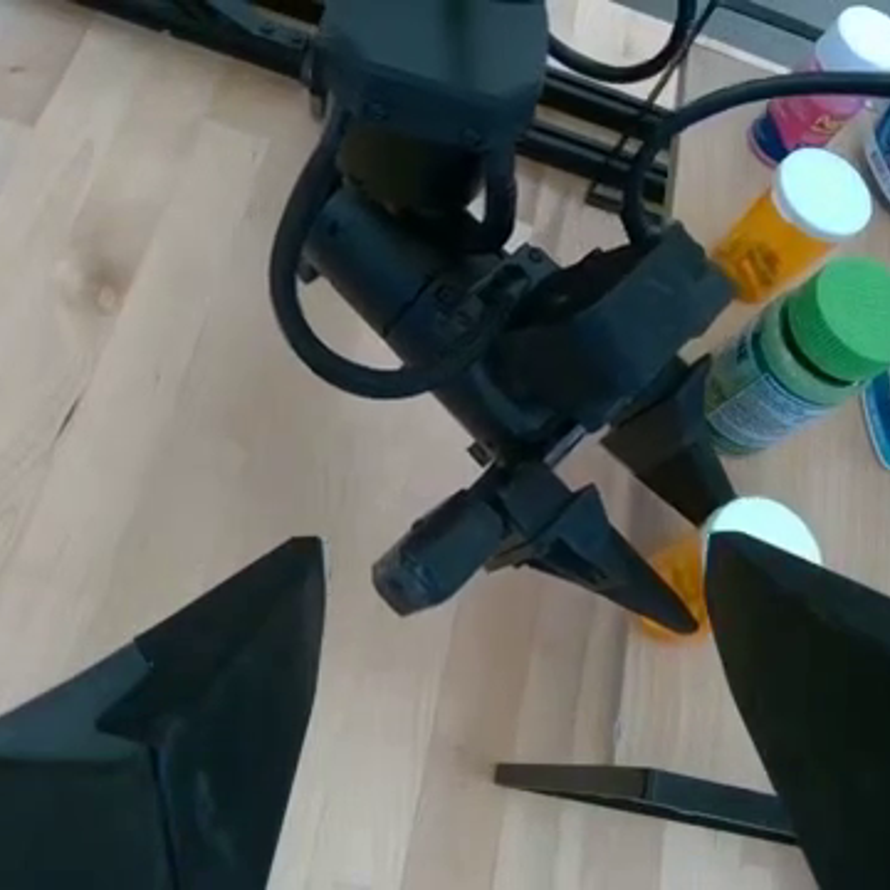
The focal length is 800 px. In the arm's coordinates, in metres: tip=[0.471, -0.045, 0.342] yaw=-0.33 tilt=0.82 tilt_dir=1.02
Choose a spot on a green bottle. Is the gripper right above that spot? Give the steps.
Green bottle: at (802, 359)
Spot straight below the gripper: (307, 748)
Gap right in the image ≈ 0.156 m
Gap up in the image ≈ 0.125 m
Image right, in the arm's axes = (cos(yaw), sin(yaw)) = (cos(-0.33), sin(-0.33)) = (0.946, -0.324)
Image up, in the arm's axes = (-sin(yaw), cos(yaw)) = (0.324, 0.946)
Move = gap right * image right + gap up * image up = 0.156 * (0.946, -0.324) + 0.125 * (0.324, 0.946) = (0.188, 0.068) m
New position = tip + move = (0.471, -0.045) + (0.188, 0.068) = (0.659, 0.023) m
Distance to move = sqrt(0.188^2 + 0.068^2) = 0.200 m
Lined up (within 0.02 m)? 0.200 >= 0.02, so no
